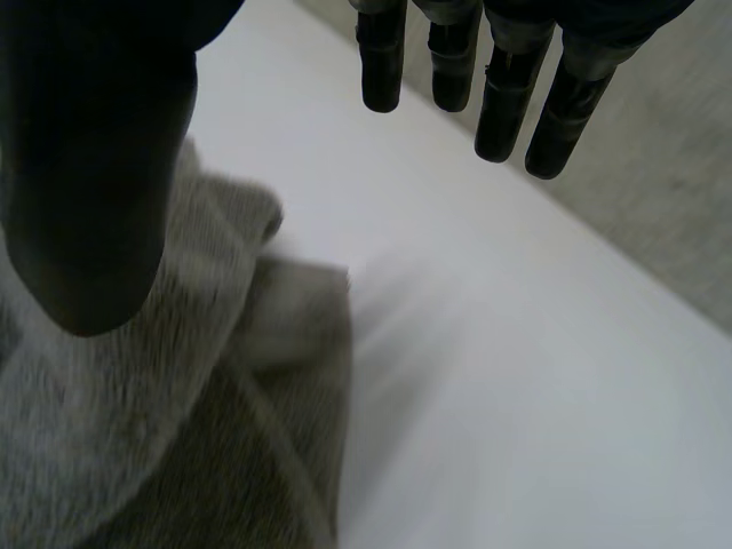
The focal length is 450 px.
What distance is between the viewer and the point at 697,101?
497 mm

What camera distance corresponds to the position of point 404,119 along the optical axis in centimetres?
58.7

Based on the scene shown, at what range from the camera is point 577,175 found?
23.53 inches

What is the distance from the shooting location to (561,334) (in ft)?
1.47

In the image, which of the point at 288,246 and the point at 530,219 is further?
the point at 530,219

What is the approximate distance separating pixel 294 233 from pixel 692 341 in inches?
19.18

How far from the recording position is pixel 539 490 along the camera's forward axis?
0.34m

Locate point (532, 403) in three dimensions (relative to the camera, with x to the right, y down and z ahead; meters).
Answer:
(0.147, 0.115, 0.388)

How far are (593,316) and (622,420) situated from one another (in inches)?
4.49

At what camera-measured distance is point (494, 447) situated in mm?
351

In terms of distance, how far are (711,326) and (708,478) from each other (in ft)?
0.77

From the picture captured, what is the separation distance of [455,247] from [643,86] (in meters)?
0.31

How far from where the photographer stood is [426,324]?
389 millimetres

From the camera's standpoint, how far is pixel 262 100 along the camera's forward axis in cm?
47.7

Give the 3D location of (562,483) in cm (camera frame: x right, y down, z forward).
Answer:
(15.9, 16.9, 35.5)

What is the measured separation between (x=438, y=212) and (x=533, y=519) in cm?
29.2

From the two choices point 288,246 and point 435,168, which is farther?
point 435,168

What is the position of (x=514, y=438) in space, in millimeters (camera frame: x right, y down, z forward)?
(123, 135, 362)

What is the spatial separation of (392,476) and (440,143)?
0.42 m

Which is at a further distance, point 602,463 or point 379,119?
point 379,119

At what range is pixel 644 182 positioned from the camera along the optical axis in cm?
55.7
